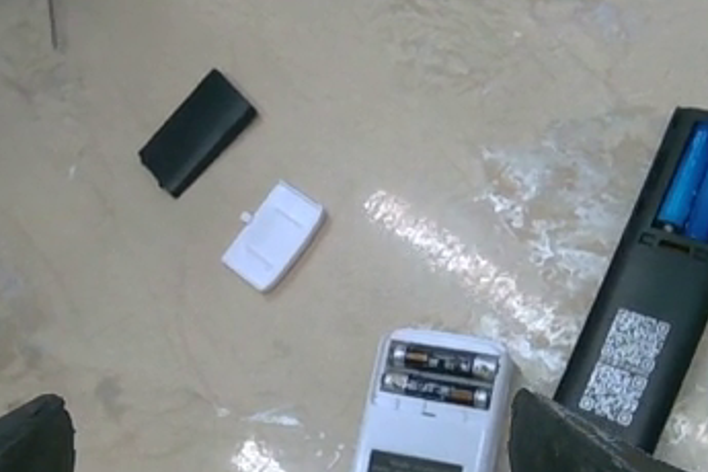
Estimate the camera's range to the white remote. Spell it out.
Thirty-two centimetres
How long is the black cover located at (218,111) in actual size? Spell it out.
Six centimetres
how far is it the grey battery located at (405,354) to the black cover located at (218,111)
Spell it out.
Seventeen centimetres
